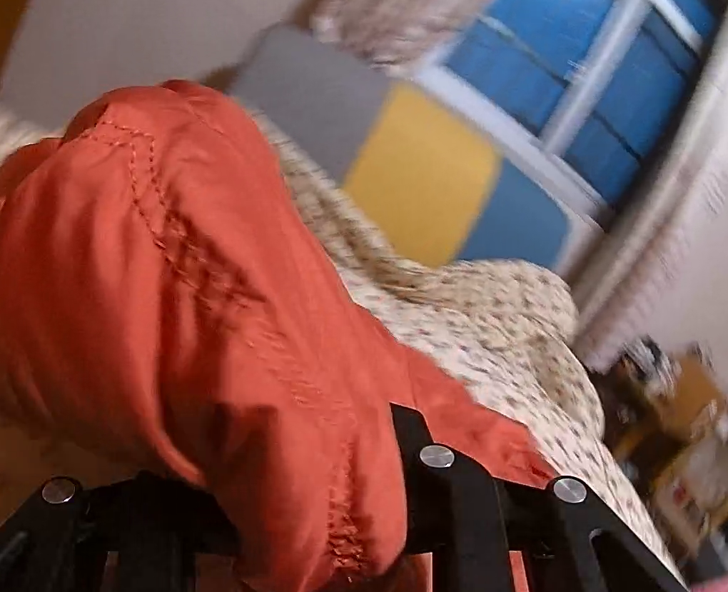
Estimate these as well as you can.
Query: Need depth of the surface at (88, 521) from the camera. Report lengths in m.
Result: 0.060 m
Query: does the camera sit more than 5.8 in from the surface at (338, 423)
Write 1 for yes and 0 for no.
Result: 0
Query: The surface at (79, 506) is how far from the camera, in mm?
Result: 60 mm
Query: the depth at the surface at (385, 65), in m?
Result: 1.168 m
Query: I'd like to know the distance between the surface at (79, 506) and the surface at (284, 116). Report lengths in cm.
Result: 110.3 cm
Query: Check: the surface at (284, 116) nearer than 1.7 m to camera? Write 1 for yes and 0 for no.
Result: 1
